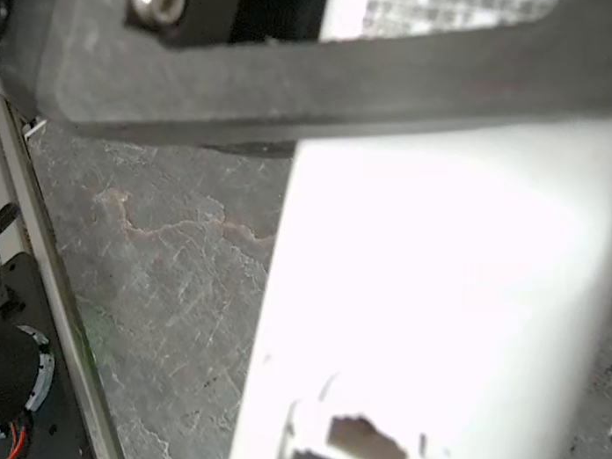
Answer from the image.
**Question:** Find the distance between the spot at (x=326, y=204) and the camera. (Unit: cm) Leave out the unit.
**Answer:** 8.9

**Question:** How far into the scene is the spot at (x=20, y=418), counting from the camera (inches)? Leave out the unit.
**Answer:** 14.8

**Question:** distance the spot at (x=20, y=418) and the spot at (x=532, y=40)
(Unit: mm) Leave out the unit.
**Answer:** 397

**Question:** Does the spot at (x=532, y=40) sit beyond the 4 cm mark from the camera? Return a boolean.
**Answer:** true

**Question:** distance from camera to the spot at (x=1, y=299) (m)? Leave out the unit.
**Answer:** 0.431

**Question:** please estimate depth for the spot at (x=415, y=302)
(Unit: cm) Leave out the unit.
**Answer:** 8.4

